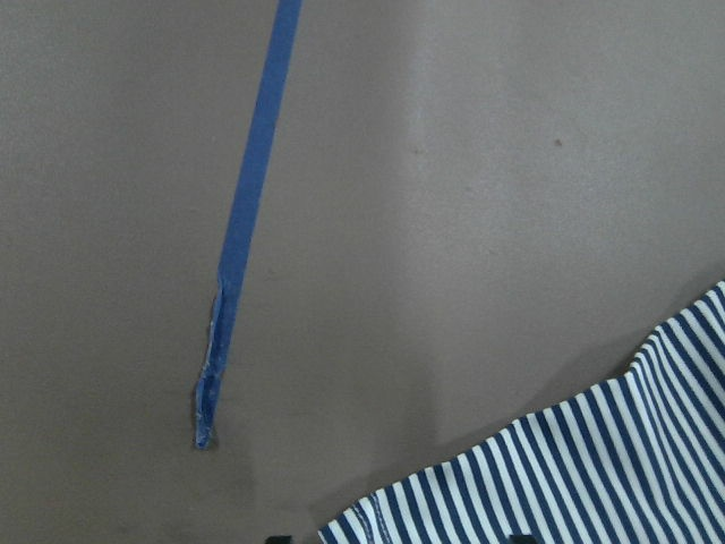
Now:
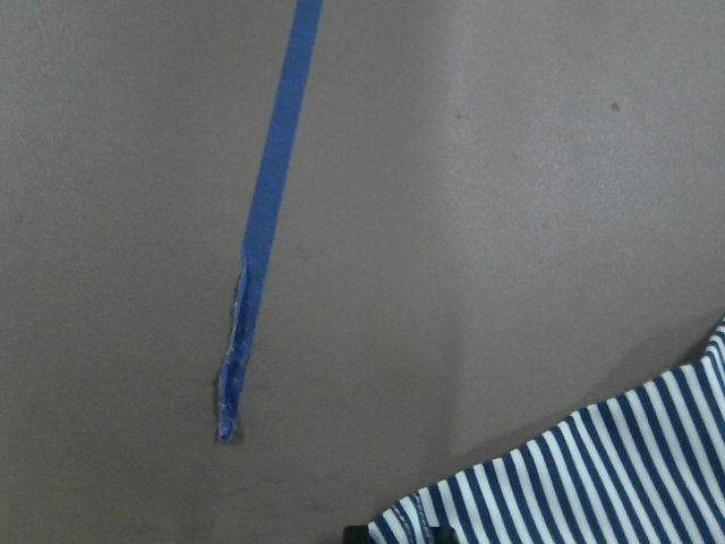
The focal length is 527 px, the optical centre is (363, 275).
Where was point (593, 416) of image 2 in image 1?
[531, 424]
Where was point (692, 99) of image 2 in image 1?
[627, 137]
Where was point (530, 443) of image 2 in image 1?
[475, 448]
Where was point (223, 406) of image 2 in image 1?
[200, 416]
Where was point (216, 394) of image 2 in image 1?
[194, 406]
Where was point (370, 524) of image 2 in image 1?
[332, 522]
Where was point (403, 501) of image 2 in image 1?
[362, 501]
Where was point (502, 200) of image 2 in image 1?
[455, 228]
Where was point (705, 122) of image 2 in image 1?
[638, 159]
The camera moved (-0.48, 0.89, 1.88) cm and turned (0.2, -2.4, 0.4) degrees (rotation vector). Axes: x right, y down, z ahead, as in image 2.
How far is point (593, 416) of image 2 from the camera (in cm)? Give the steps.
Match in image 1: (531, 424)
Lens distortion: small
Without the rotation = (531, 424) rotated by (-0.2, 2.4, -0.4) degrees = (557, 427)
Shift in x = 557 − 593 = -36 px
Pixels from centre = 557 − 363 = 194 px
Depth = (focal length × move right − pixels from centre × move ahead) ÷ shift = (527 × (-0.48) − 194 × 1.88) ÷ (-36) = (-252.96 − 364.72) ÷ (-36) = -617.68 ÷ (-36) = 17.2 cm
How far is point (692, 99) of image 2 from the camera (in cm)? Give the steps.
Match in image 1: (627, 137)
Lens distortion: small
Without the rotation = (627, 137) rotated by (-0.2, 2.4, -0.4) degrees = (654, 134)
Shift in x = 654 − 692 = -38 px
Pixels from centre = 654 − 363 = 291 px
Depth = (focal length × move right − pixels from centre × move ahead) ÷ shift = (527 × (-0.48) − 291 × 1.88) ÷ (-38) = (-252.96 − 547.08) ÷ (-38) = -800.04 ÷ (-38) = 21.1 cm
